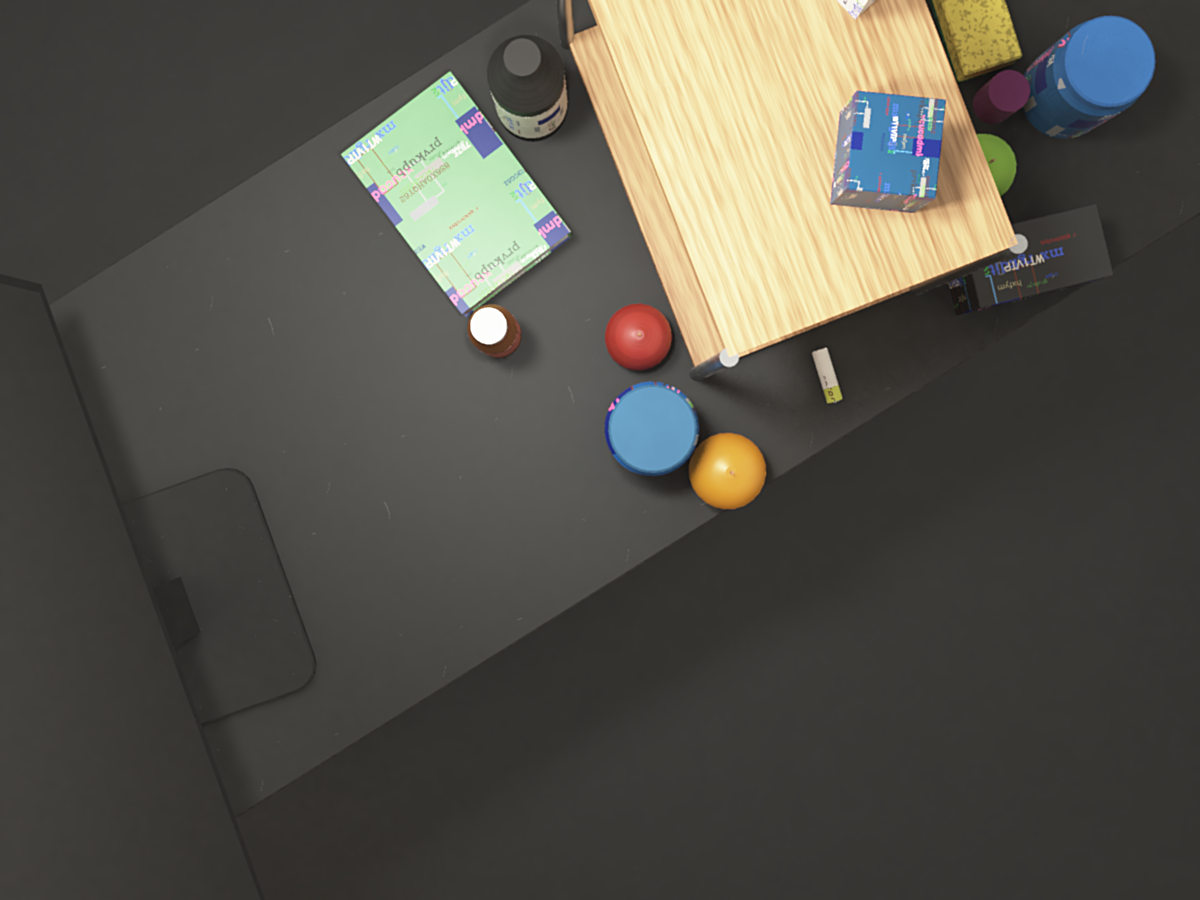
depth at the box @ 888,152 - 78.7 cm
sensor-to-spot at pixel 164,762 distance - 93.4 cm
the book @ 457,194 or the spot at pixel 788,77 farther away - the book @ 457,194
Euclidean distance the spot at pixel 788,77 to the jar @ 1088,76 - 33.5 cm
the box @ 888,152 → the spot at pixel 164,762 length - 69.8 cm
3D dist the book @ 457,194 to the spot at pixel 168,355 - 31.2 cm
camera depth of the jar @ 1088,76 - 101.7 cm
the spot at pixel 451,129 z-depth - 109.1 cm
